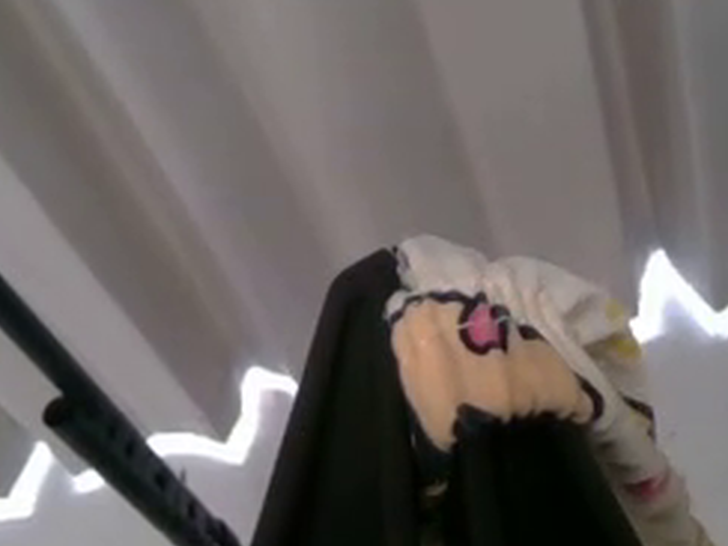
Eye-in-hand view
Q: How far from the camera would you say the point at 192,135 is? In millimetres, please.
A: It's roughly 1049 mm from the lens.
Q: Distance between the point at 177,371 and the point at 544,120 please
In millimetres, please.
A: 586 mm
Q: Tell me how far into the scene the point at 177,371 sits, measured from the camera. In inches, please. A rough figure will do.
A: It's about 51 in away.
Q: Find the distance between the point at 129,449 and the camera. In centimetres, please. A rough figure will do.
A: Roughly 65 cm from the viewpoint.
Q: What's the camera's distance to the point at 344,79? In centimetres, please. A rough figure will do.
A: It's 101 cm away.
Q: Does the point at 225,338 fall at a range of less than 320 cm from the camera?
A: Yes
